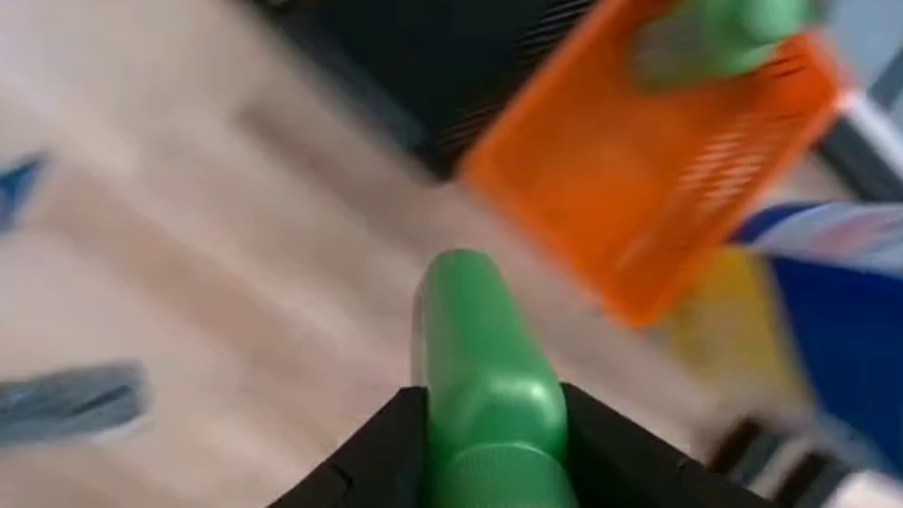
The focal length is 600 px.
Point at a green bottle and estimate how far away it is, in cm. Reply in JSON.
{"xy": [492, 431], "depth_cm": 8.3}
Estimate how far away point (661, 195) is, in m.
0.317
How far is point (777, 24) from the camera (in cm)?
21.9
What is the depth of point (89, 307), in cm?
27.8
